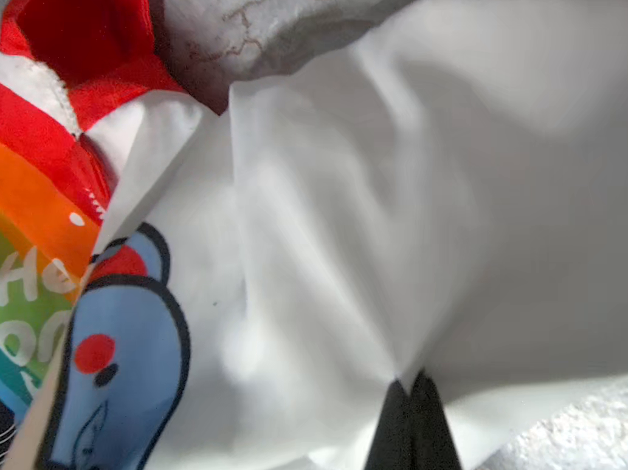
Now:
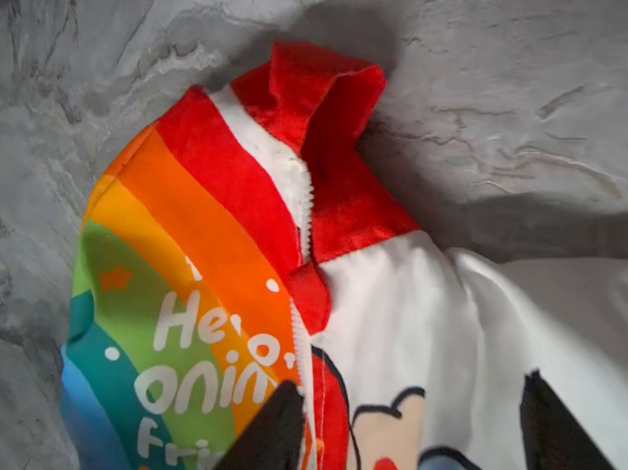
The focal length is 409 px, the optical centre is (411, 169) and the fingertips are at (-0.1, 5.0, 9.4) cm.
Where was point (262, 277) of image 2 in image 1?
[64, 213]
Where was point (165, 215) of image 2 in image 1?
out of view
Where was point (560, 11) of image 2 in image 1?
out of view
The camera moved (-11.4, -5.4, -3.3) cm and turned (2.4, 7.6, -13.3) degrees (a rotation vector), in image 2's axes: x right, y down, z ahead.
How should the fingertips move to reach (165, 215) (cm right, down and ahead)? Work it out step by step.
In image 1: out of view, so can't triangulate
Estimated depth: about 22.3 cm
Right of the camera: about -13.4 cm
Down from the camera: about 2.3 cm
Offset = (right, down, depth) - fingertips = (-13.4, 2.3, 22.3) - (-0.1, 5.0, 9.4) = (-13.3, -2.7, 12.9) cm
Between the fingers? no
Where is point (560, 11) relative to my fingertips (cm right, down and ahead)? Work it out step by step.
In image 1: out of view, so can't triangulate
Estimated depth: about 19.8 cm
Right of the camera: about 7.3 cm
Down from the camera: about -7.2 cm
Offset = (right, down, depth) - fingertips = (7.3, -7.2, 19.8) - (-0.1, 5.0, 9.4) = (7.4, -12.2, 10.4) cm
Between the fingers? no
